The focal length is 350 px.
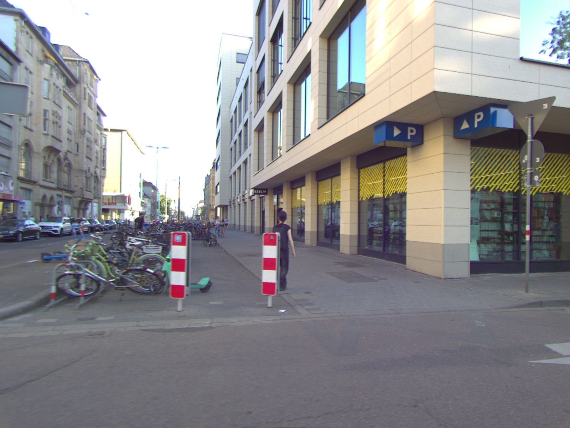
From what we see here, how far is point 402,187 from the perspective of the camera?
10.8 m

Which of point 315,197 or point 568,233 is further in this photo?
point 315,197

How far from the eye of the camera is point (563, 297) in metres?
6.71

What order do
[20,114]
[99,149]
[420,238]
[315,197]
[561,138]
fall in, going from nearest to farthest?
[20,114]
[420,238]
[561,138]
[315,197]
[99,149]

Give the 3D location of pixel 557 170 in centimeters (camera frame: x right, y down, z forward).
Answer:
(786, -120, 1006)

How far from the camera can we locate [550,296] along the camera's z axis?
21.8ft

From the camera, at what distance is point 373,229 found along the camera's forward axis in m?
29.2

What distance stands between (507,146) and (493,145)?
43cm

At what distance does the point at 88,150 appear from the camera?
56.6 meters

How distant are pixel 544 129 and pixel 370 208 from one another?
50.8 m

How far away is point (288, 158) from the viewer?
17.0 metres

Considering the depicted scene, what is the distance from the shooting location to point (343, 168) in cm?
1407

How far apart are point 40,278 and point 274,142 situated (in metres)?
17.2

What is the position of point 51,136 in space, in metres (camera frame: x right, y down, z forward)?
(-27.19, -8.74, 41.25)

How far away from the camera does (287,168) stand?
717 inches

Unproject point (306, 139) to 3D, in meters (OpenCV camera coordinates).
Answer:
(0.89, -2.89, 14.28)

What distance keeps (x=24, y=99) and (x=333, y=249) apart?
11.6 m

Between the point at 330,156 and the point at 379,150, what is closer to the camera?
the point at 379,150

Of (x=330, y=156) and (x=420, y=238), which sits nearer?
(x=420, y=238)

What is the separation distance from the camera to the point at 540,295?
22.0 ft

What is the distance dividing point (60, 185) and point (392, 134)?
165 ft

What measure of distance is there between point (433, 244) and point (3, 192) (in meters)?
37.3

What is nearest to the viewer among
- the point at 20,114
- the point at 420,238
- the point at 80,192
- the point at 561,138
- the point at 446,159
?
the point at 20,114
